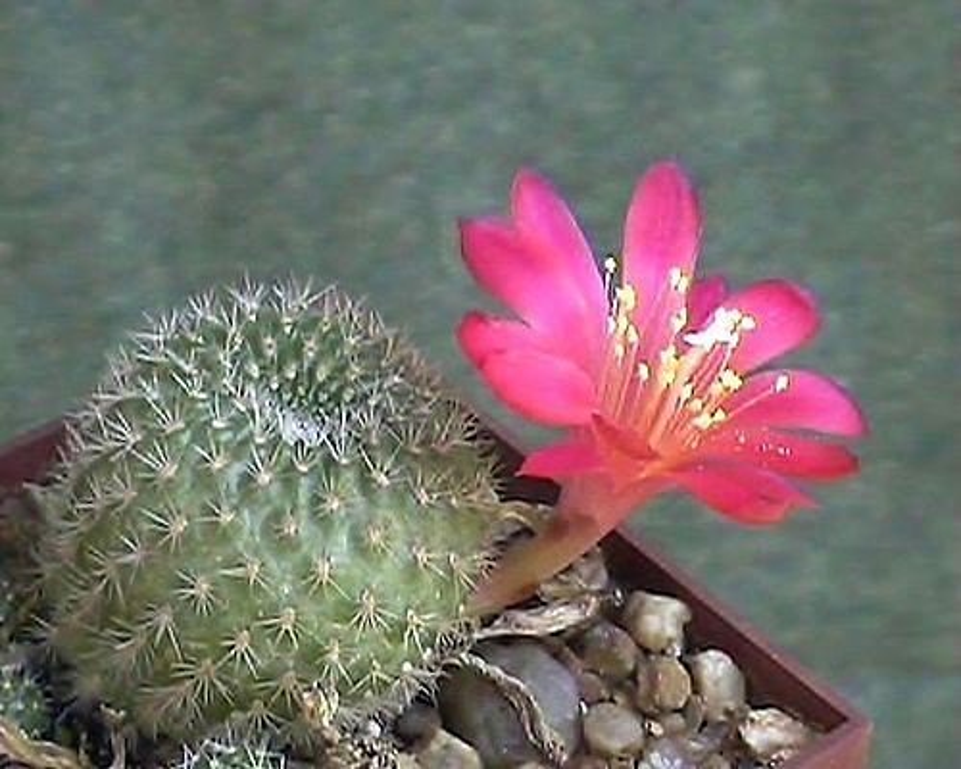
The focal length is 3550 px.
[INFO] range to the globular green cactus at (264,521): 11.2 in
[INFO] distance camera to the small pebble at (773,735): 12.0 in
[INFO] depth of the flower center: 11.4 in
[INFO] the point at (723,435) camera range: 11.4 in
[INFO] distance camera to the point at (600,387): 11.5 in
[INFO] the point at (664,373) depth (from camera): 11.4 in
